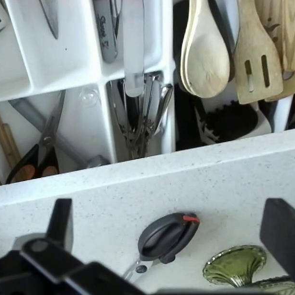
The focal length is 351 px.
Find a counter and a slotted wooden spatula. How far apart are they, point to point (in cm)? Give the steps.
Counter: pixel (97, 211), depth ≈ 48.6 cm
Slotted wooden spatula: pixel (258, 71), depth ≈ 47.6 cm
Gap across the image ≈ 28.9 cm
Depth gap = 48.6 - 47.6 = 1.0 cm
Distance = √(gap across the image² + depth gap²) = √(28.9² + 1.0²) = 28.9 cm
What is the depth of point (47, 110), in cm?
51.3
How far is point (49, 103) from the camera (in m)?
0.51
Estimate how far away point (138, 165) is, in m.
0.47
